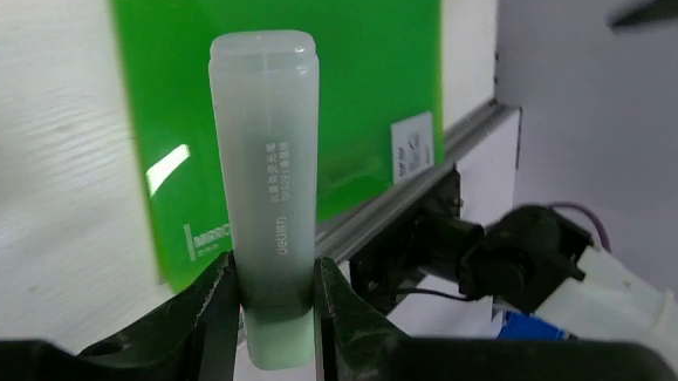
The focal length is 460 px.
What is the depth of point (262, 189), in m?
0.112
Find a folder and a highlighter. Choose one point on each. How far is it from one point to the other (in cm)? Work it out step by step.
Folder: at (369, 69), depth: about 35.7 cm
Highlighter: at (269, 186), depth: about 11.2 cm
Gap across the image: about 12.4 cm
Depth gap = 35.7 - 11.2 = 24.5 cm
Straight-line distance = sqrt(gap across the image^2 + depth gap^2) = sqrt(12.4^2 + 24.5^2) = 27.5 cm
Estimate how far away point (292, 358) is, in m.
0.158
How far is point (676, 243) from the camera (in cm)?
58.0
